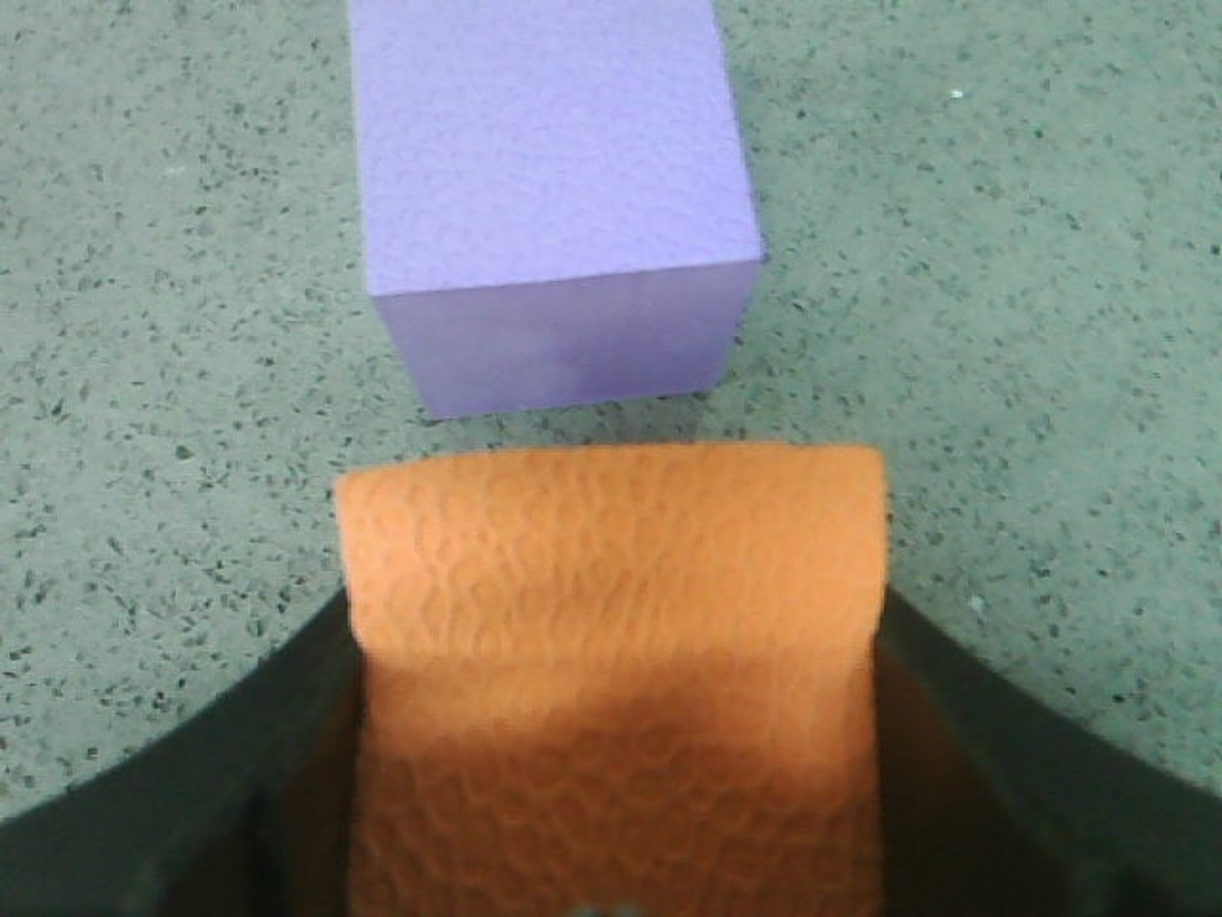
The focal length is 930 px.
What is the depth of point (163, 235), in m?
0.205
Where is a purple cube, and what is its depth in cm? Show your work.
Location: (552, 190)
Opposite edges: (363, 212), (749, 181)
Apparent size = sqrt((749 - 363)^2 + (212 - 181)^2) = 387 px
Actual size: about 5.9 cm
Distance from the camera = focal length * actual size / apparent size = 930 * 5.9 / 387 = 14.2 cm
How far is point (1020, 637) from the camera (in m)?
0.183
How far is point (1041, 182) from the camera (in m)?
0.215
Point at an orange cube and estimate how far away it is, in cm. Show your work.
Location: (613, 574)
Opposite edges: (365, 680), (873, 680)
Apparent size = 873 - 365 = 508 px
Actual size: about 5.1 cm
Distance from the camera = focal length * actual size / apparent size = 930 * 5.1 / 508 = 9.3 cm
